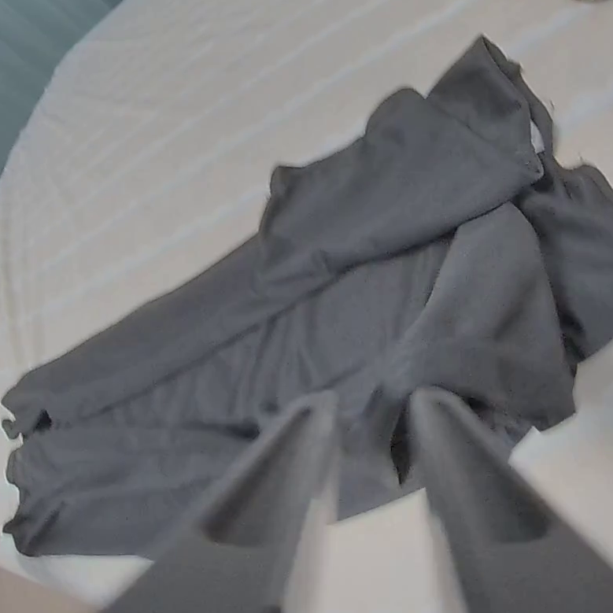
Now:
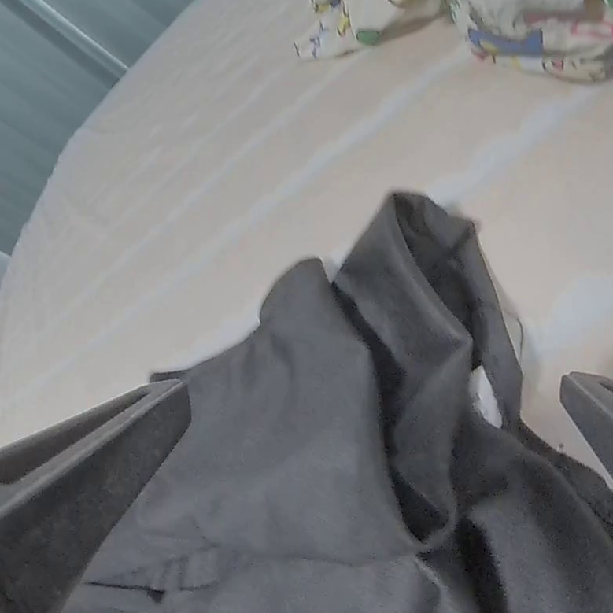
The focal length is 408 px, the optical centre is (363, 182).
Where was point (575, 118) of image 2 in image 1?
[580, 18]
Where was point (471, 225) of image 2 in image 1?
[518, 67]
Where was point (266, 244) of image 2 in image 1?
[358, 90]
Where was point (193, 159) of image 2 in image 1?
[263, 44]
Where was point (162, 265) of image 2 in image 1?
[243, 119]
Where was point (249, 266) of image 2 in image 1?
[344, 105]
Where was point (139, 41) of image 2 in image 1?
out of view
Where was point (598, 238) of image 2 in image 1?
[593, 75]
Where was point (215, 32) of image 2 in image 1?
out of view
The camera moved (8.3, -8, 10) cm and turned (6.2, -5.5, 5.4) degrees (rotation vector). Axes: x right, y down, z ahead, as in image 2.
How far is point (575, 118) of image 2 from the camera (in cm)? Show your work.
Match in image 1: (580, 18)
Lens distortion: too large to triangulate
Estimated depth ≈ 16.3 cm
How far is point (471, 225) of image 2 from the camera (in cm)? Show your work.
Match in image 1: (518, 67)
Lens distortion: too large to triangulate
Estimated depth ≈ 16.3 cm
